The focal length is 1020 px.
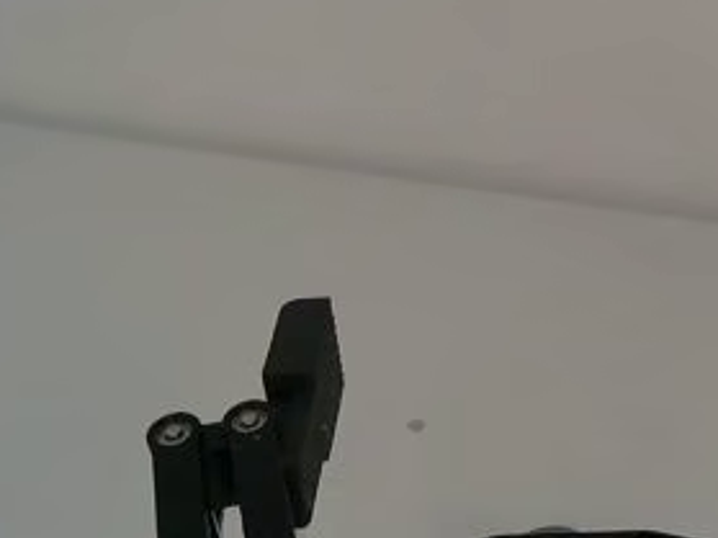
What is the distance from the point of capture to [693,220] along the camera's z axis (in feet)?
1.541

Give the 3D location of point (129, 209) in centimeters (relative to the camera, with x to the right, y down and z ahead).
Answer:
(-11.2, -3.0, 52.3)

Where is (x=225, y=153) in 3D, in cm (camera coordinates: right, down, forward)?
(-7.1, -6.4, 56.6)

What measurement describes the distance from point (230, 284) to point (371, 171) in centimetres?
11.5

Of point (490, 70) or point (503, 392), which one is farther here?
point (490, 70)

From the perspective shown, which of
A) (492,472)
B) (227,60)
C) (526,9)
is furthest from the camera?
(227,60)

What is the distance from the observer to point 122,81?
0.576 meters

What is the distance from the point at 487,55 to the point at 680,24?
92 mm

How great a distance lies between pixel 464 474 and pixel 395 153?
0.704 ft

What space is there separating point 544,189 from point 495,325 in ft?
0.344

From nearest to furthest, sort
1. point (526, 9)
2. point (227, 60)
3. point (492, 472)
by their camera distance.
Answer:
point (492, 472) < point (526, 9) < point (227, 60)

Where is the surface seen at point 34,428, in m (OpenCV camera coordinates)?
(-0.116, 0.057, 0.393)

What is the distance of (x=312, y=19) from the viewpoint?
0.494 metres

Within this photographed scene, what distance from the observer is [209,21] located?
523mm

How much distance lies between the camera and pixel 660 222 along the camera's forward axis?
0.471 m

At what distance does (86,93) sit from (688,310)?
1.185 feet

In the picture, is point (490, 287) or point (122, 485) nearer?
point (122, 485)

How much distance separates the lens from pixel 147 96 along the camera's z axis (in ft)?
1.885

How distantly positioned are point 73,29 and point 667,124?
12.76 inches

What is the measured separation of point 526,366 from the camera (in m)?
0.398

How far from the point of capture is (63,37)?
574mm

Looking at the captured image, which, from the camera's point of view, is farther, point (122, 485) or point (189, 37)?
point (189, 37)

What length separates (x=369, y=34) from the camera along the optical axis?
48.5 cm
